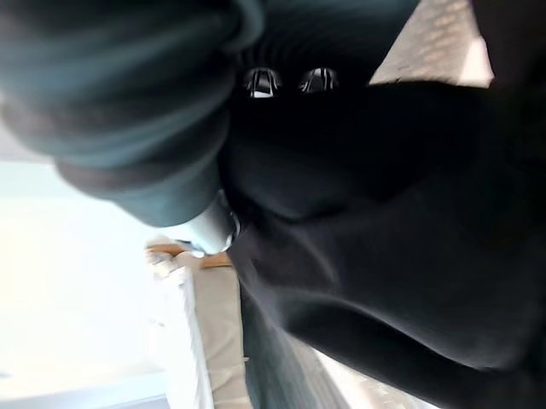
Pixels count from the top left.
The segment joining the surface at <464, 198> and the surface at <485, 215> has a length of 0.6 cm.
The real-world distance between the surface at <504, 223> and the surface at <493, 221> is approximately 0.2 cm.
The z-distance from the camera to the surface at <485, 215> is 6.4 cm.
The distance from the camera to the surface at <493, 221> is 6.4 cm.
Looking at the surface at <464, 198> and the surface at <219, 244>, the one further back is the surface at <219, 244>.
